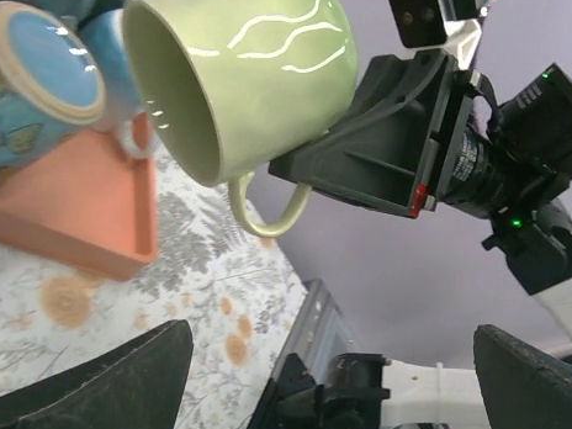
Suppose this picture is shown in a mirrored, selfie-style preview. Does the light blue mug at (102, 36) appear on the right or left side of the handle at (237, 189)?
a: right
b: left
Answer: a
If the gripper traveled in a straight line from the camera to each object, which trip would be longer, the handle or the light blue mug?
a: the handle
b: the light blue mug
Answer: b
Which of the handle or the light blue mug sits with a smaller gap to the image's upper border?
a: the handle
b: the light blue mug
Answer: b
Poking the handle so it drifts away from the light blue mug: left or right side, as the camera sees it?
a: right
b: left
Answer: b
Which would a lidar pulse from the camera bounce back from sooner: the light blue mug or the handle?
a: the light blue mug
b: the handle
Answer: b
